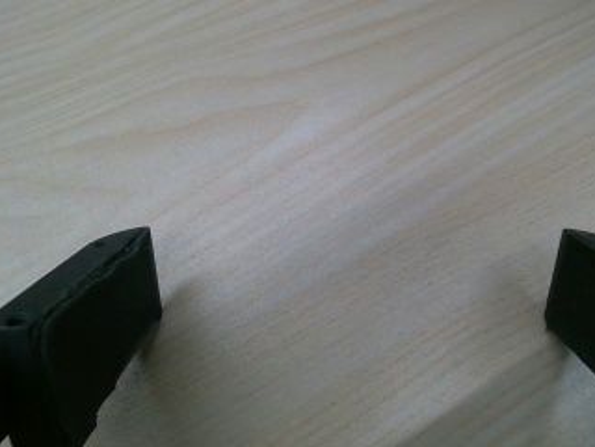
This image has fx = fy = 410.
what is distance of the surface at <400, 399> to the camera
It's about 88 mm away.

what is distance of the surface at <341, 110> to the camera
It's about 124 mm away.

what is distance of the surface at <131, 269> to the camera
It's about 77 mm away.

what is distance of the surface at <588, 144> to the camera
It's about 114 mm away.

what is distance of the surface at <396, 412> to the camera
It's about 87 mm away.

